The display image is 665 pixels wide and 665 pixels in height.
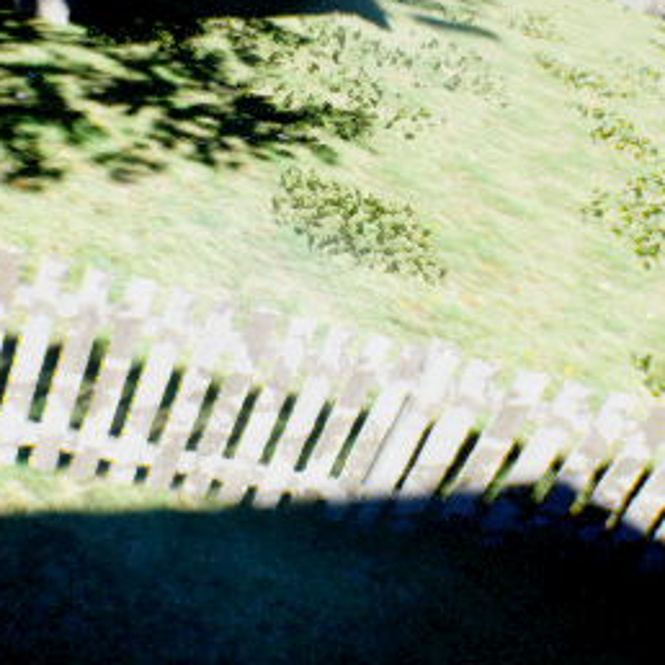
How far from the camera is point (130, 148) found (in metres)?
7.46

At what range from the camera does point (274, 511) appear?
4.88 meters

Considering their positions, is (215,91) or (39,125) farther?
(215,91)

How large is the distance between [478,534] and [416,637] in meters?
0.74

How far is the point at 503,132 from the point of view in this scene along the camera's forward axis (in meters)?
11.8

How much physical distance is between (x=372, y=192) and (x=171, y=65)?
296cm

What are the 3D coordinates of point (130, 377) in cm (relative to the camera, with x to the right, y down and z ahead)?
(-123, 23, 526)

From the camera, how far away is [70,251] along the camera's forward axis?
5992mm

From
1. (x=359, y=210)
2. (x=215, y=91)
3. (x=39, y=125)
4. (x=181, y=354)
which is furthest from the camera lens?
(x=215, y=91)

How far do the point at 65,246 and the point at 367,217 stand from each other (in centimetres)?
308

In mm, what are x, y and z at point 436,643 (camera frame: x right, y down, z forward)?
(536, 1506, 4618)

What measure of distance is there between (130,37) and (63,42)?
0.97 meters

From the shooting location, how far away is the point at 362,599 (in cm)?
465

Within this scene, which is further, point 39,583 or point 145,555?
point 145,555

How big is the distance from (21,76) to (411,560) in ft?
19.2

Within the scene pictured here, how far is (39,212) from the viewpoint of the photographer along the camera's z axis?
20.4ft

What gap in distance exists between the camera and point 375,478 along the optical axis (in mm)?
4732

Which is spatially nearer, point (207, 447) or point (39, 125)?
point (207, 447)

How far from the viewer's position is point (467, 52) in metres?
14.8

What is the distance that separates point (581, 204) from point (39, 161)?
677cm

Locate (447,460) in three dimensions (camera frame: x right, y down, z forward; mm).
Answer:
(622, 640, 4690)

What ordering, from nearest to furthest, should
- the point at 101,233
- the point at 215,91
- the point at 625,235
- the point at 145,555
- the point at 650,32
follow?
1. the point at 145,555
2. the point at 101,233
3. the point at 215,91
4. the point at 625,235
5. the point at 650,32

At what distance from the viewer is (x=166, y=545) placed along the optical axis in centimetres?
447
